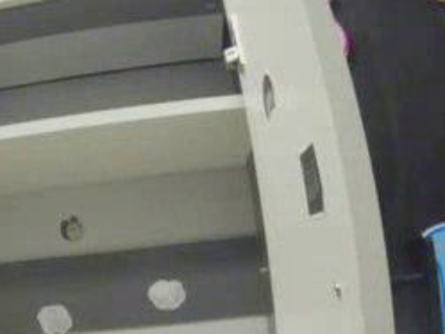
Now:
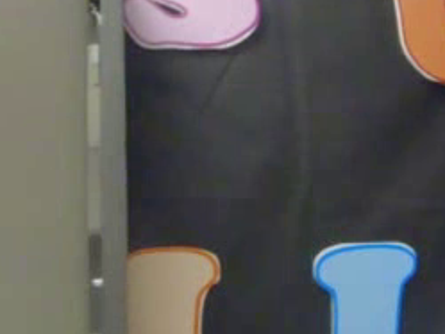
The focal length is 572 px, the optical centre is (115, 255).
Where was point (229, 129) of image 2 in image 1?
hidden
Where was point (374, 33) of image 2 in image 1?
[440, 45]
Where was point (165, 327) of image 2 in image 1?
hidden
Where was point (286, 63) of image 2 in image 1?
[374, 78]
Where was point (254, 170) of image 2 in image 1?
hidden
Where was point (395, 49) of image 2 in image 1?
out of view
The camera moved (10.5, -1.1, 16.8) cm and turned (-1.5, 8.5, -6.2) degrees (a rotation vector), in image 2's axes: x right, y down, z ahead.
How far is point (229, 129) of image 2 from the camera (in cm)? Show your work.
Same point in image 1: hidden, so can't triangulate
Depth by eye ≈ 72.6 cm
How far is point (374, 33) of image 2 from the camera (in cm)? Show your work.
Same point in image 1: (440, 45)
Lens distortion: too large to triangulate
Depth by eye ≈ 73.2 cm
